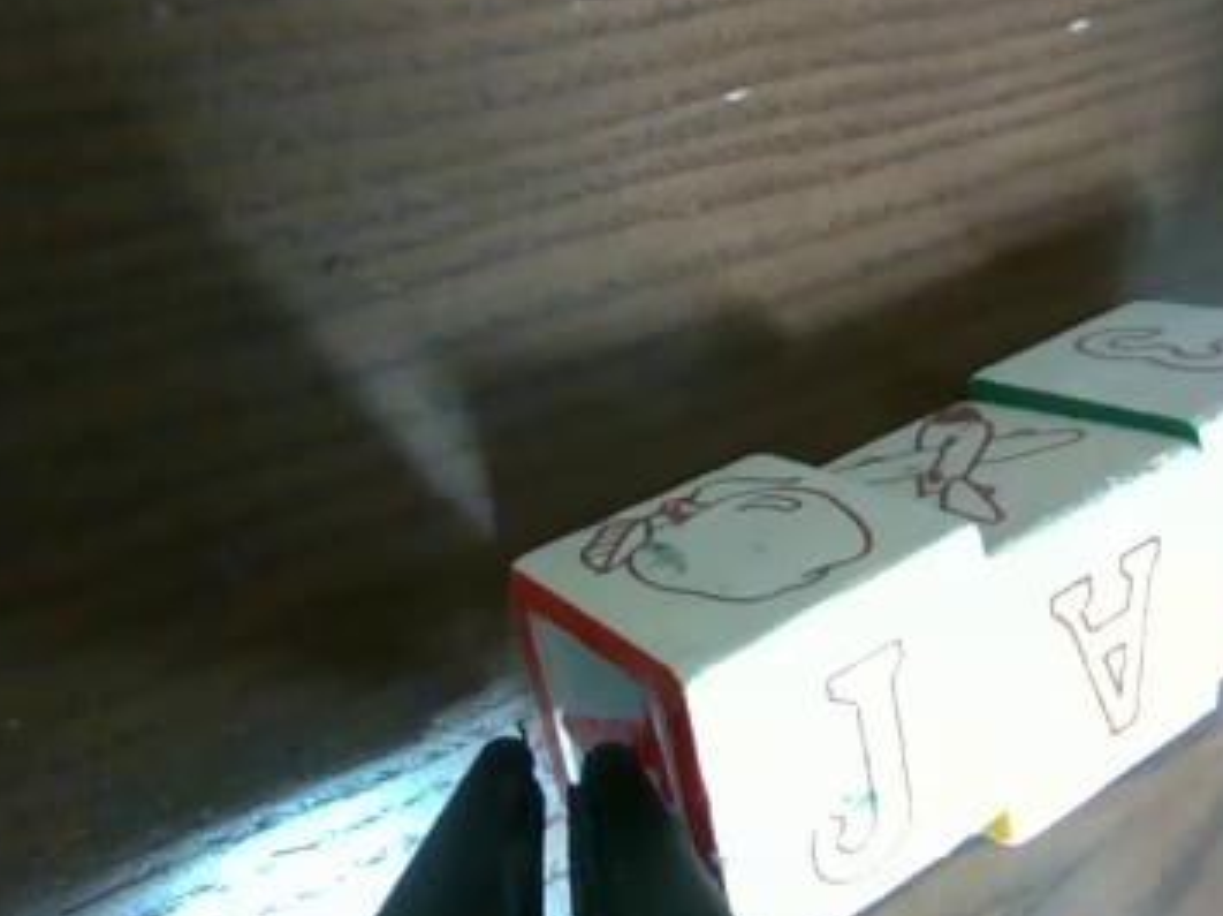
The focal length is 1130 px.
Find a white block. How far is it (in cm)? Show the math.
Pixel: (1086, 492)
Edge pixels: (997, 406), (1147, 756)
Size in pixels = √((1147 - 997)² + (756 - 406)²) = 381 px
True size ≈ 3.6 cm
Distance = focal length × true size / size in pixels = 1130 × 3.6 / 381 = 10.7 cm
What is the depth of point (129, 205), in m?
0.08
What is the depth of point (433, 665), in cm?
10.2
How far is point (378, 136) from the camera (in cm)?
9.2
